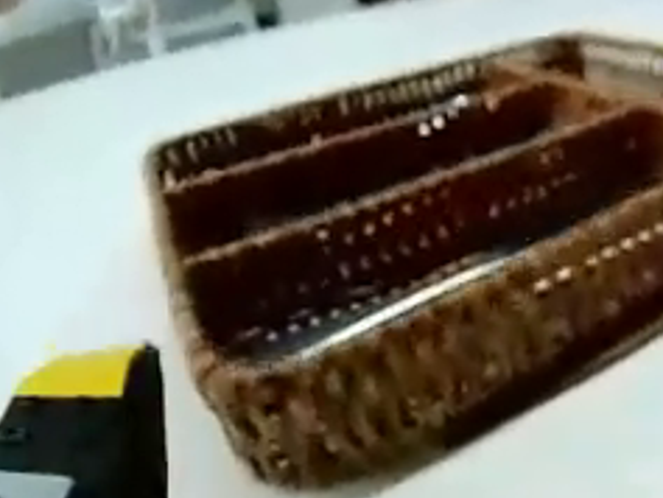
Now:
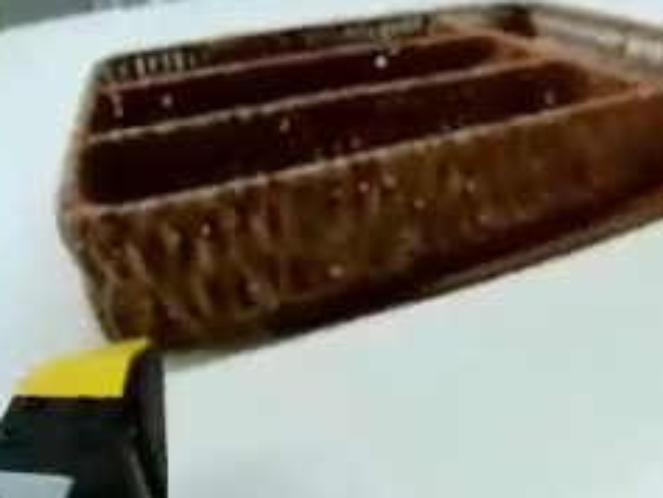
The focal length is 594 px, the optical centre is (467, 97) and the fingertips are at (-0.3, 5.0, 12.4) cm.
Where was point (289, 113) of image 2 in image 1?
[394, 204]
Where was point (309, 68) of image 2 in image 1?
[376, 138]
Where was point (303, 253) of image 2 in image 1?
[464, 365]
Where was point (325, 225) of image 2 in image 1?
[485, 335]
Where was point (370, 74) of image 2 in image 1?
[447, 142]
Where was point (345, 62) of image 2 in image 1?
[414, 128]
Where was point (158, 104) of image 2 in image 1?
[233, 200]
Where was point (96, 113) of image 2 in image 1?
[172, 219]
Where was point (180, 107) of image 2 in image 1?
[259, 202]
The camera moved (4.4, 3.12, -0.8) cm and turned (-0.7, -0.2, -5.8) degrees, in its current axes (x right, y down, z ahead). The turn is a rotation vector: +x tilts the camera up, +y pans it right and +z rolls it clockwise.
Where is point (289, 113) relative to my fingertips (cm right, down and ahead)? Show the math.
Same point in image 1: (394, 204)
Lens distortion: small
With the camera's turn undone = (394, 204) rotated by (0.7, 0.2, 5.8) degrees = (386, 189)
Shift in x = 386 - 289 = 97 px
Pixels from centre = 386 - 467 = -81 px
Depth = (focal length * move right - pixels from centre * move ahead) / shift = (594 * 4.4 - (-81) * (-0.8)) / 97 = (2613.6 - 64.8) / 97 = 2548.8 / 97 = 26.3 cm
Right of the camera: about -8.2 cm
Down from the camera: about 0.7 cm
From the fingertips = (right, down, depth) - fingertips = (-8.2, 0.7, 26.3) - (-0.3, 5.0, 12.4) = (-7.9, -4.3, 13.9) cm
Would closing now pinch that exact spot? no
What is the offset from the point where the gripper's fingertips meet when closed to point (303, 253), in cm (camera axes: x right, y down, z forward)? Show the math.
Same point in image 1: (464, 365)
Lens distortion: large, but it mostly cancels out here
With the camera's turn undone = (464, 365) rotated by (0.7, 0.2, 5.8) degrees = (440, 355)
Shift in x = 440 - 303 = 137 px
Pixels from centre = 440 - 467 = -27 px
Depth = (focal length * move right - pixels from centre * move ahead) / shift = (594 * 4.4 - (-27) * (-0.8)) / 137 = (2613.6 - 21.6) / 137 = 2592 / 137 = 18.9 cm
Right of the camera: about -5.5 cm
Down from the camera: about 5.2 cm
From the fingertips = (right, down, depth) - fingertips = (-5.5, 5.2, 18.9) - (-0.3, 5.0, 12.4) = (-5.2, 0.2, 6.5) cm
Would closing now pinch that exact spot? no
